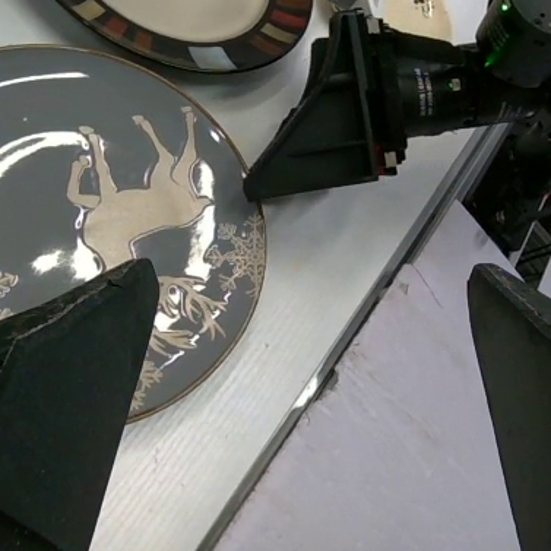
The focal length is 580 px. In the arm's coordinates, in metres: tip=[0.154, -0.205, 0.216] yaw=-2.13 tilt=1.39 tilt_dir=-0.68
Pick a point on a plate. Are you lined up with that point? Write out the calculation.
Plate: pixel (37, 167)
Where the gripper would land if it went straight down: (109, 387)
Error right in the image ≈ -0.061 m
Error up in the image ≈ 0.113 m
Image right, in the arm's axes = (cos(yaw), sin(yaw)) = (cos(-2.13), sin(-2.13)) = (-0.531, -0.848)
Image up, in the arm's axes = (-sin(yaw), cos(yaw)) = (0.848, -0.531)
Move = error right × image right + error up × image up = -0.061 × (-0.531, -0.848) + 0.113 × (0.848, -0.531) = (0.128, -0.008) m
New position = tip + move = (0.154, -0.205) + (0.128, -0.008) = (0.282, -0.213) m
Distance to move = √(0.128² + (-0.008)²) = 0.128 m
Lined up (within 0.02 m)? 0.128 ≥ 0.02, so no
